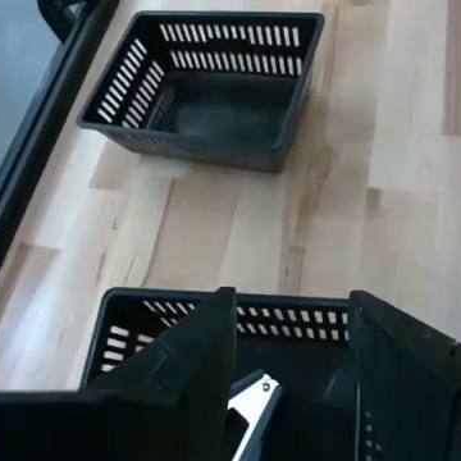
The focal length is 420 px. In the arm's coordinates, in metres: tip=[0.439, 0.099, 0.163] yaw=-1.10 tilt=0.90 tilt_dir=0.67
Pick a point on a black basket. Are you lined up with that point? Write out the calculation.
Black basket: at (129, 339)
Spot straight below the gripper: (336, 393)
Offset right in the image: about -0.114 m
Offset up in the image: about 0.029 m
Image right, in the arm's axes = (cos(yaw), sin(yaw)) = (cos(-1.10), sin(-1.10)) = (0.454, -0.891)
Image up, in the arm's axes = (-sin(yaw), cos(yaw)) = (0.891, 0.454)
Move = offset right * image right + offset up * image up = -0.114 * (0.454, -0.891) + 0.029 * (0.891, 0.454) = (-0.026, 0.115) m
Goal = tip + move = (0.439, 0.099) + (-0.026, 0.115) = (0.413, 0.214) m
Length of the move = sqrt((-0.026)^2 + 0.115^2) = 0.118 m
Lined up (within 0.02 m)? 0.118 >= 0.02, so no
